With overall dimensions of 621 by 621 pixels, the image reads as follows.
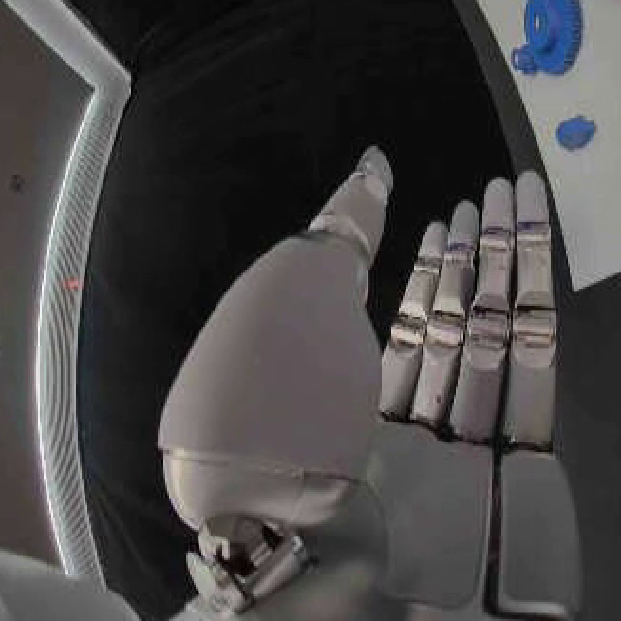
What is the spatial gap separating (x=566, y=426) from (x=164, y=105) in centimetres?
165.6

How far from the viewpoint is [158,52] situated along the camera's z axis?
3.949 feet

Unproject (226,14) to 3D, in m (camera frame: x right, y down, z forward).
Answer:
(-0.552, -1.306, 1.052)

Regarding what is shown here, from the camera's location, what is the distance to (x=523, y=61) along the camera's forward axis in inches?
4.62

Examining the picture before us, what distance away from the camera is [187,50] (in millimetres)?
1112

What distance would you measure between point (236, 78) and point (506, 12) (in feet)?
3.58

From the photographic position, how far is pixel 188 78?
104.4 cm

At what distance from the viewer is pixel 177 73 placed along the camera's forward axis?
109.9cm

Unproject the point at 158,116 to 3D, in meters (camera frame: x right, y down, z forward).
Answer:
(-0.822, -0.752, 1.075)

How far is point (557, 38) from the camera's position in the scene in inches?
2.92

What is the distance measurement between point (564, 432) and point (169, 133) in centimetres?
143.5

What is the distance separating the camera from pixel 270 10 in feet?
3.05

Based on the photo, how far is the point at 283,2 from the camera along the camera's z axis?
0.91 meters

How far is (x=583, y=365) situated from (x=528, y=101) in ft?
0.64

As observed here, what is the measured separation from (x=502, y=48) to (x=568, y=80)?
120 mm

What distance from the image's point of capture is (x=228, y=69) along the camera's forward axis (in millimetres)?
944

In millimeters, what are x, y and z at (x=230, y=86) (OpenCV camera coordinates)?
(-373, -741, 917)
